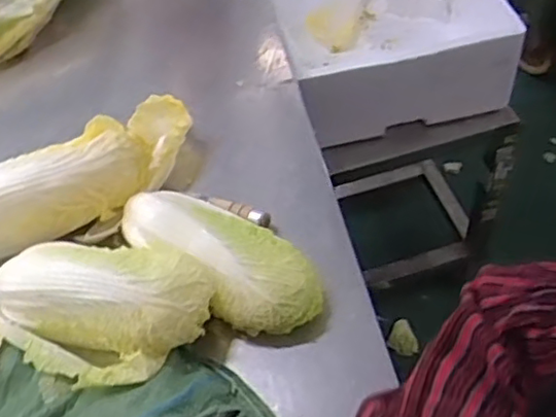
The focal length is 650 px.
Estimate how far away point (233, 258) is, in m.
0.681
